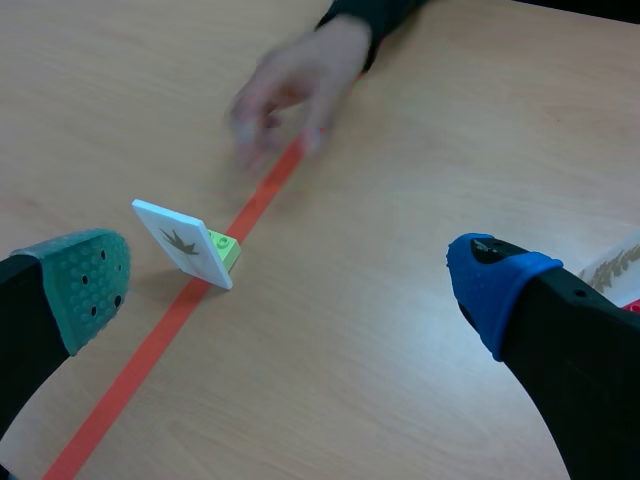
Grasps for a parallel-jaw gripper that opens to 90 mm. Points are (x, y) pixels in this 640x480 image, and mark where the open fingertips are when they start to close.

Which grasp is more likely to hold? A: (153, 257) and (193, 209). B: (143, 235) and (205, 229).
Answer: A

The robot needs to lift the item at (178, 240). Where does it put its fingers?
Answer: [[159, 259], [199, 212]]

